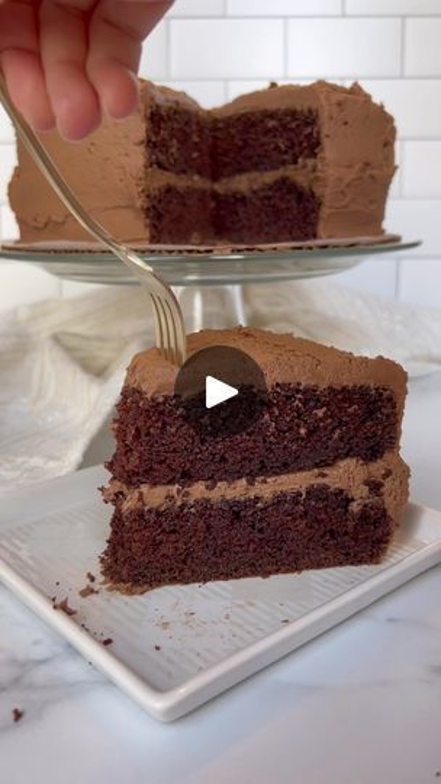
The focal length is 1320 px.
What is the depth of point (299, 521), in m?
0.487
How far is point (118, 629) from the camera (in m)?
0.438
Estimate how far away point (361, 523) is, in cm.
48.8
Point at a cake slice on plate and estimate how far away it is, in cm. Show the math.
Location: (257, 471)
Endpoints: (112, 517), (399, 424)
Size in pixels = √((399 - 112)² + (517 - 424)²) = 302 px
Physical size ≈ 11.0 cm
Distance from the camera = focal length × physical size / size in pixels = 1320 × 11.0 / 302 = 48.1 cm
